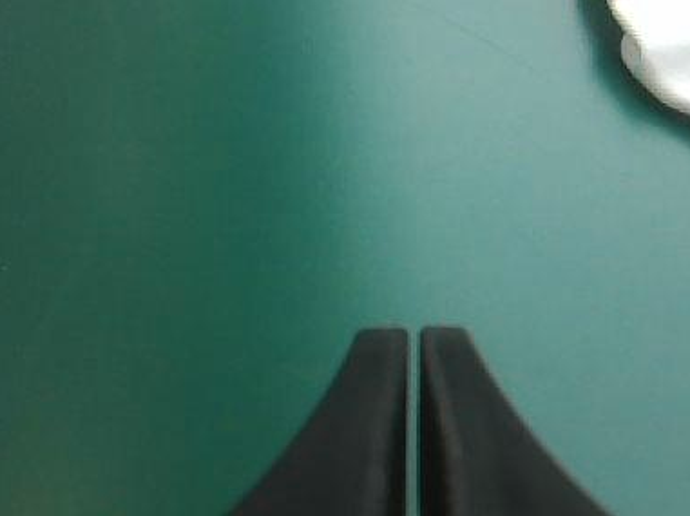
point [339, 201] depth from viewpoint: 41.7 cm
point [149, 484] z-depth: 32.0 cm
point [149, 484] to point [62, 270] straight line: 12.1 cm
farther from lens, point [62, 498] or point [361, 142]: point [361, 142]
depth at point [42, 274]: 40.0 cm
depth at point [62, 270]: 40.1 cm
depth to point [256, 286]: 38.1 cm
